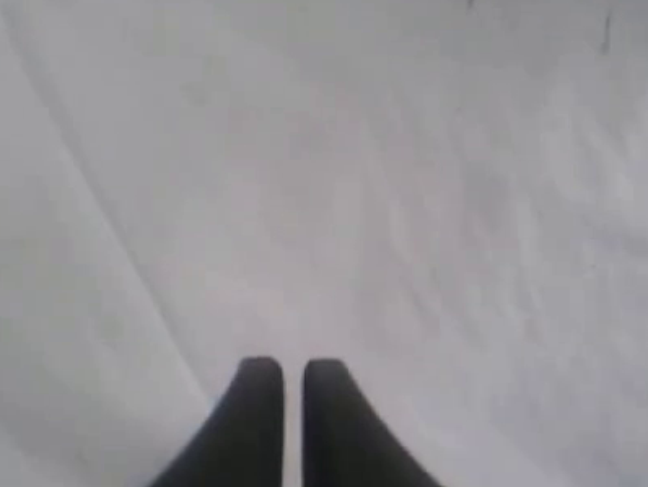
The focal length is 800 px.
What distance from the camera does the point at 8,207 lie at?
196 millimetres

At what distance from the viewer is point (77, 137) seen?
0.20 meters

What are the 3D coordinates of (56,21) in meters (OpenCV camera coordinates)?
(-0.067, -0.055, 0.200)

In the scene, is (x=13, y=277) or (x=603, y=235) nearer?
(x=13, y=277)

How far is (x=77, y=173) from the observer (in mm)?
201

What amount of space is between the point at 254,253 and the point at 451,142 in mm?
68

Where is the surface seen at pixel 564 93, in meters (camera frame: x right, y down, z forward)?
(0.073, -0.046, 0.248)

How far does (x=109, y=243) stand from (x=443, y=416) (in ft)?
0.35

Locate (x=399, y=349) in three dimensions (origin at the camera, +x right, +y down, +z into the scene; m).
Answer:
(0.021, 0.030, 0.227)

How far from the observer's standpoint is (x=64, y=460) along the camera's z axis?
19.8 cm

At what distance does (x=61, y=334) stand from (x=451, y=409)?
11.1 centimetres

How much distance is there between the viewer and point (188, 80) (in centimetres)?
21.0

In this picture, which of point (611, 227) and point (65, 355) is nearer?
point (65, 355)

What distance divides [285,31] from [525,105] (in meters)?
0.08

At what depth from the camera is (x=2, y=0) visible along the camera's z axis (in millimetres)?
197

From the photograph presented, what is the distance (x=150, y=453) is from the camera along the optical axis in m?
0.20

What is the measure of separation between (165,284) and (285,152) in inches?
1.91

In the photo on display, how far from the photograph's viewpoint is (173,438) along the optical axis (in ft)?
0.68

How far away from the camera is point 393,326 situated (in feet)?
0.74

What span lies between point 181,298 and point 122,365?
2.2 centimetres

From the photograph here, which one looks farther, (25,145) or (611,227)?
(611,227)
